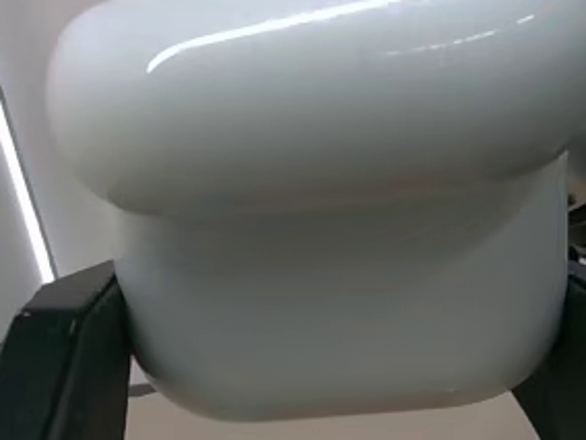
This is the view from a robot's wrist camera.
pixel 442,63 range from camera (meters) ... 0.068
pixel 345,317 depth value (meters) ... 0.085
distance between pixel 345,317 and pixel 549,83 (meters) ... 0.031
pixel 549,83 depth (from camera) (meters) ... 0.070
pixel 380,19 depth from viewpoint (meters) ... 0.069
